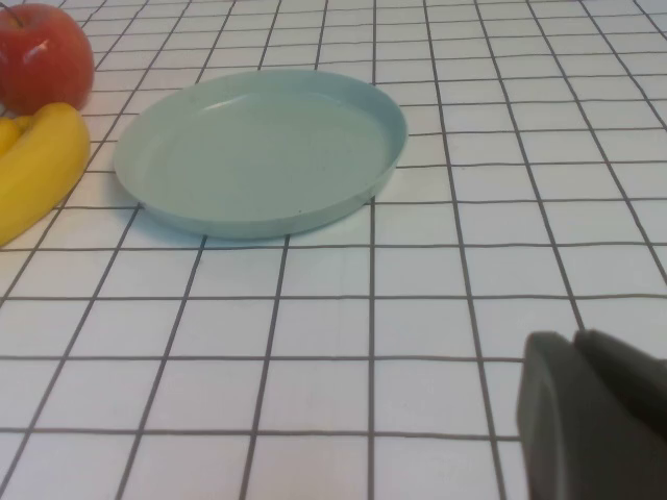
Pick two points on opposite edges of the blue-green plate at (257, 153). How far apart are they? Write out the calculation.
Real span ≈ 18.2 cm
Edges: (117, 174), (406, 133)
Span in the image = √((406 - 117)² + (174 - 133)²) = 292 px
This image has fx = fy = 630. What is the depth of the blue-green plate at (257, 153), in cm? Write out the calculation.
Depth = focal length · real span / span in the image = 630 · 18.2 / 292 = 39.3 cm
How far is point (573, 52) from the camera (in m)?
0.518
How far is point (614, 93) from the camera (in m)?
0.463
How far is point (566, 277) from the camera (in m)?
0.321
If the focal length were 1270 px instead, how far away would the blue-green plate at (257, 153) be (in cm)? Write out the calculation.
Depth = focal length · real span / span in the image = 1270 · 18.2 / 292 = 79.2 cm
